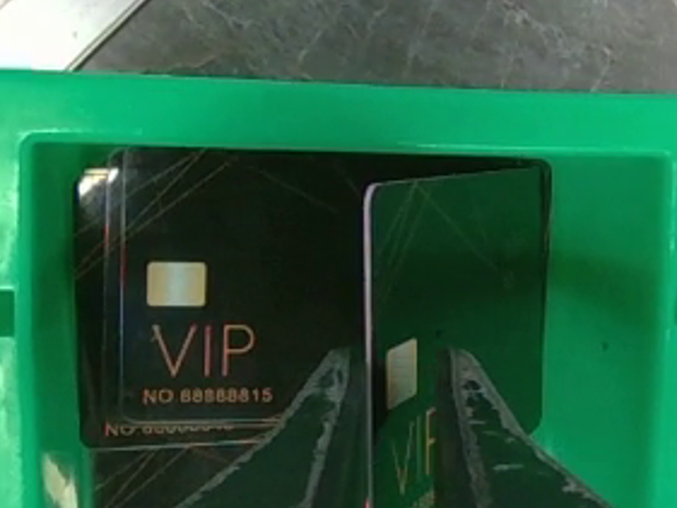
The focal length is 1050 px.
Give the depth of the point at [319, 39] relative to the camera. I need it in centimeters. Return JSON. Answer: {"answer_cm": 23.6}
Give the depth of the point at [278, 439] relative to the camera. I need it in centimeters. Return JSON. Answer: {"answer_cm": 11.0}
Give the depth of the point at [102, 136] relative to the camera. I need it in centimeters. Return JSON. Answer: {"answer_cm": 15.4}
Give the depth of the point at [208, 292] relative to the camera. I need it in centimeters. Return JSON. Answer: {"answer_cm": 20.2}
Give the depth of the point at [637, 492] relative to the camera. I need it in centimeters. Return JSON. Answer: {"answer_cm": 17.7}
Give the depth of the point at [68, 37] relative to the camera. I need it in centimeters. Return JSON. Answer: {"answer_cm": 23.4}
